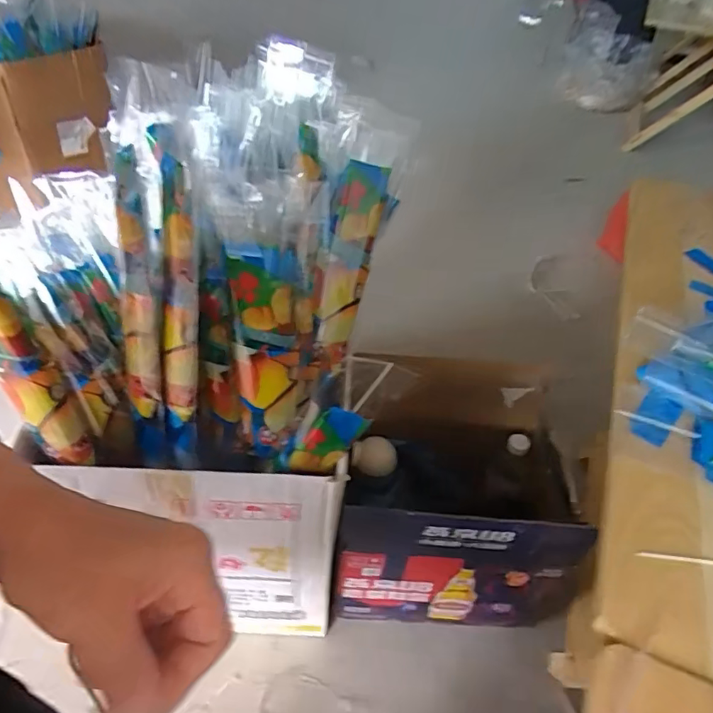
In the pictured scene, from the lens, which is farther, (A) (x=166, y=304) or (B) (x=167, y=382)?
(B) (x=167, y=382)

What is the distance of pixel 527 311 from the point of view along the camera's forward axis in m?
1.392

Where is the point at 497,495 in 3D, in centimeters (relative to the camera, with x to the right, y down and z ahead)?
(23.3, 23.0, 86.1)

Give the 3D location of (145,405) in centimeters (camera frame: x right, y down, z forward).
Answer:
(-21.0, 4.9, 51.8)

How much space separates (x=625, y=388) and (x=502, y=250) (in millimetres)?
1280

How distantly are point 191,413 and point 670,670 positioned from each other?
43.7 cm

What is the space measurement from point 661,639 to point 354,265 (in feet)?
1.401

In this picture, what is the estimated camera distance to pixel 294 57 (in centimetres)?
71.2

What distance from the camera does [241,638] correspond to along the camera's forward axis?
0.782 meters

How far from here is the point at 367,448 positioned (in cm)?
80.7

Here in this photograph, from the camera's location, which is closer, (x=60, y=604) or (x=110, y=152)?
(x=60, y=604)

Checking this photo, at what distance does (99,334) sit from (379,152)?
0.421m

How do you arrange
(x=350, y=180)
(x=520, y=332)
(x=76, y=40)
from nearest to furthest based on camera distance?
(x=350, y=180) < (x=520, y=332) < (x=76, y=40)

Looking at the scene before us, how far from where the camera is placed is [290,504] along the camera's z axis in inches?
20.98

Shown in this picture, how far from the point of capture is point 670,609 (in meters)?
0.350

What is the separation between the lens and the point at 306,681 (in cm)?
75.9

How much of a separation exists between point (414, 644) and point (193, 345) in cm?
59.6

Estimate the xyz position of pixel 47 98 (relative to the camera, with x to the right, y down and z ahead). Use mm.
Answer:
(-839, -698, 1409)

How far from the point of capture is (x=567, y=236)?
1.583 meters

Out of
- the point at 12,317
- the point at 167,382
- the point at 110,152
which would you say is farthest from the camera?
the point at 110,152

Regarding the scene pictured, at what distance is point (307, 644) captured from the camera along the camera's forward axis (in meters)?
0.788

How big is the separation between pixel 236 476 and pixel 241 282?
0.191m
